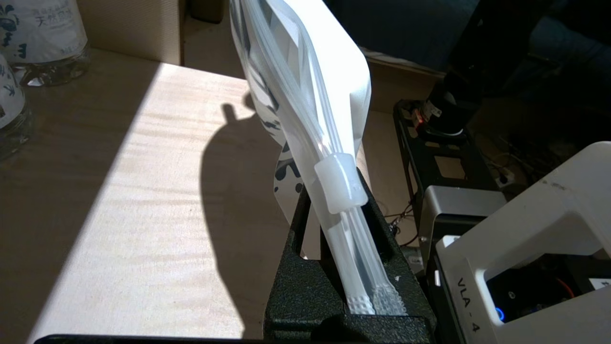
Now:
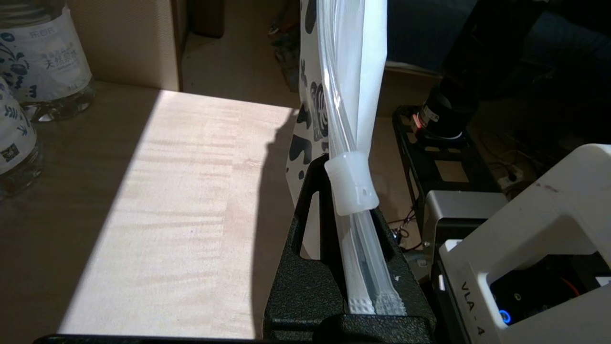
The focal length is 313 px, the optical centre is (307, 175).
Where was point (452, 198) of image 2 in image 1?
[451, 194]
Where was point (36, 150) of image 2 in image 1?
[24, 115]
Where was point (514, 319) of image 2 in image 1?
[508, 317]
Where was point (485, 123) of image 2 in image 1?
[479, 125]
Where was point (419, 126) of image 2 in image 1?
[420, 120]
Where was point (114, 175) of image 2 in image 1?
[109, 147]
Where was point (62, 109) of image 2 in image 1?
[53, 74]
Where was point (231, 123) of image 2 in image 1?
[234, 101]
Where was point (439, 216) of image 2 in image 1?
[437, 211]
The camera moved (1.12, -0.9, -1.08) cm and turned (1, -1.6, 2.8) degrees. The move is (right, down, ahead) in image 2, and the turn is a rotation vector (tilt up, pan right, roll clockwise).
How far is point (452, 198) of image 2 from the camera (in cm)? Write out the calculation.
Match in image 1: (451, 194)
Lens distortion: small
Corrected for the turn = (451, 194) rotated by (-1, 1.6, -2.8) degrees = (463, 192)
Disparity in x = 463 − 452 = 11 px
Pixels from centre = 463 − 307 = 156 px
Depth = (focal length × move right − pixels from centre × move ahead) ÷ disparity = (313 × 1.12 − 156 × (-1.08)) ÷ 11 = (350.56 − (-168.48)) ÷ 11 = 519.04 ÷ 11 = 47.2 cm
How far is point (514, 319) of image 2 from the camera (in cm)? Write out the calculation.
Match in image 1: (508, 317)
Lens distortion: small
Corrected for the turn = (508, 317) rotated by (-1, 1.6, -2.8) degrees = (529, 316)
Disparity in x = 529 − 514 = 15 px
Pixels from centre = 529 − 307 = 222 px
Depth = (focal length × move right − pixels from centre × move ahead) ÷ disparity = (313 × 1.12 − 222 × (-1.08)) ÷ 15 = (350.56 − (-239.76)) ÷ 15 = 590.32 ÷ 15 = 39.4 cm
